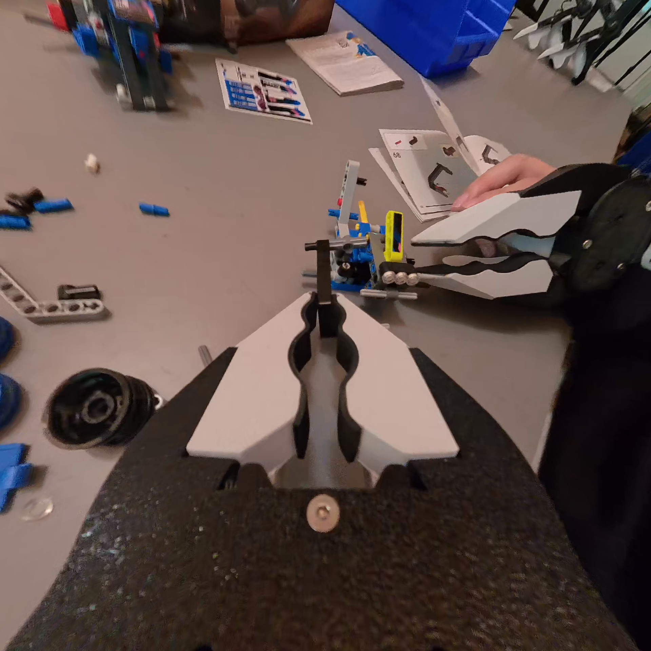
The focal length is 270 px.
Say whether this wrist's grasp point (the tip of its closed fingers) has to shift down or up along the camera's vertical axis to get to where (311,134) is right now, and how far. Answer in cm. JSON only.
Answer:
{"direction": "up", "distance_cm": 17.5}

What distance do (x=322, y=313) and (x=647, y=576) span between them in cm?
23.3

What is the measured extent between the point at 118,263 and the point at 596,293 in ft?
1.222

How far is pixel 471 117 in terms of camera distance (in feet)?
1.385

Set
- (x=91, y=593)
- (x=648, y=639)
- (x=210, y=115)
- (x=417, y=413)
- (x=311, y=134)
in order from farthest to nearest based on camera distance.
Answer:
(x=311, y=134)
(x=210, y=115)
(x=648, y=639)
(x=417, y=413)
(x=91, y=593)

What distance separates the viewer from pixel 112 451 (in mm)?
120

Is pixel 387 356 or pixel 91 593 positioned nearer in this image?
pixel 91 593

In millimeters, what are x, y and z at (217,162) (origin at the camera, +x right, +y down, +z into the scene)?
(-85, -128, 215)

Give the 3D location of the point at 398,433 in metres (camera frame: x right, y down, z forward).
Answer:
(0.018, 0.027, 0.068)

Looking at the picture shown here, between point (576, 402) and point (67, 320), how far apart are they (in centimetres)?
34.8

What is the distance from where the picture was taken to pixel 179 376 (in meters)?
0.142

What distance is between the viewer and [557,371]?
0.776 feet

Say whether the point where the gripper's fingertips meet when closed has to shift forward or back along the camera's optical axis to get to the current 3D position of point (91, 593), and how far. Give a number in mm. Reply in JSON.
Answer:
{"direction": "back", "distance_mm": 110}

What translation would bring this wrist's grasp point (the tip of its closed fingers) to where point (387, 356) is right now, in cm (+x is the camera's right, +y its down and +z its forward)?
(2.1, 2.5, -5.9)

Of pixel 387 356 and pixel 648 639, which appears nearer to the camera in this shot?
pixel 387 356

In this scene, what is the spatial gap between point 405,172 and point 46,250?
0.293m

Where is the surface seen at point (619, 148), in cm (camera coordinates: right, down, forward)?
(217.4, -130.8, 202.1)

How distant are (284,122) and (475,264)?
0.224m

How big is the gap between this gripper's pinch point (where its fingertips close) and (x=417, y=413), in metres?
0.091

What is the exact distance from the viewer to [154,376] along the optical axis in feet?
0.454

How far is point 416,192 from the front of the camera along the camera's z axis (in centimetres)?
27.8

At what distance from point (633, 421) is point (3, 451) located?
360 millimetres

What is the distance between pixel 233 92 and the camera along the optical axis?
259mm

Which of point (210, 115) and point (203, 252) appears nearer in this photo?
point (203, 252)

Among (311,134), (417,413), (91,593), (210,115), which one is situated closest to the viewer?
(91,593)

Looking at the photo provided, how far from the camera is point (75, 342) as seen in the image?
0.134m

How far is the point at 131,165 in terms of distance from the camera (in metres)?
0.188
